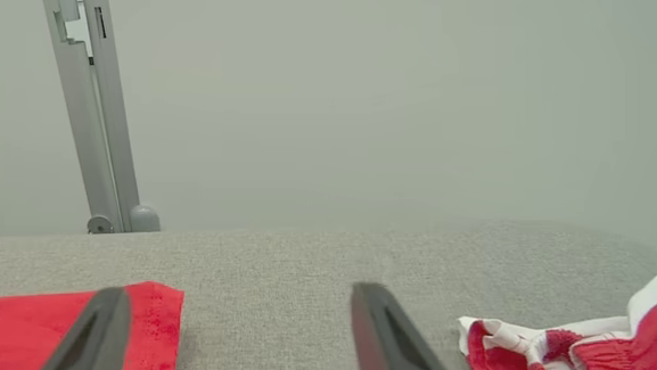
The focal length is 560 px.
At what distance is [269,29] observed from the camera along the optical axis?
687 mm

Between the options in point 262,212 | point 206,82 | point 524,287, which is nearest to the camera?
point 524,287

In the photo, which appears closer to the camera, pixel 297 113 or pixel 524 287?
pixel 524 287

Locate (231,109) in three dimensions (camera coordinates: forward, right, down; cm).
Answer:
(71.9, -12.2, -9.4)

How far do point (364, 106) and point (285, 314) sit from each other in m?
0.44

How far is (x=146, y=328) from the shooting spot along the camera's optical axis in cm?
27.4

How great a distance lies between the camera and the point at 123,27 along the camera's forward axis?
66.4 cm

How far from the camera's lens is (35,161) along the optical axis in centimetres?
69.8

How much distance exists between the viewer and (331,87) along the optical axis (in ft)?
2.37

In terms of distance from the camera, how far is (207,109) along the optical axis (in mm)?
716

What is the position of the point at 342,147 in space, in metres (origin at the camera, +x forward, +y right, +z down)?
(0.756, 0.016, -0.047)

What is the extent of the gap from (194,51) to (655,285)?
0.55 meters

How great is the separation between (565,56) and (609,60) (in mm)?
54

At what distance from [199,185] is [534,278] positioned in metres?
0.47

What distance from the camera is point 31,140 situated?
68.8 centimetres

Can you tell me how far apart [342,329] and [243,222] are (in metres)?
0.48

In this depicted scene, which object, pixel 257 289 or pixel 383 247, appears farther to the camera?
pixel 383 247

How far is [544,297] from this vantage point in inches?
14.70

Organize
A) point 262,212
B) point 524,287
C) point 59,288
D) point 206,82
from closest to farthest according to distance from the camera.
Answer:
point 59,288 → point 524,287 → point 206,82 → point 262,212

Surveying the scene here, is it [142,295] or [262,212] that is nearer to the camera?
[142,295]

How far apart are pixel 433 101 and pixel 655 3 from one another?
258 millimetres

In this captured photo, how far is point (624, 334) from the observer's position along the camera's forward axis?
26.5 centimetres

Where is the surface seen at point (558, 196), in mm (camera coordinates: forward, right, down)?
(818, 300, 19)
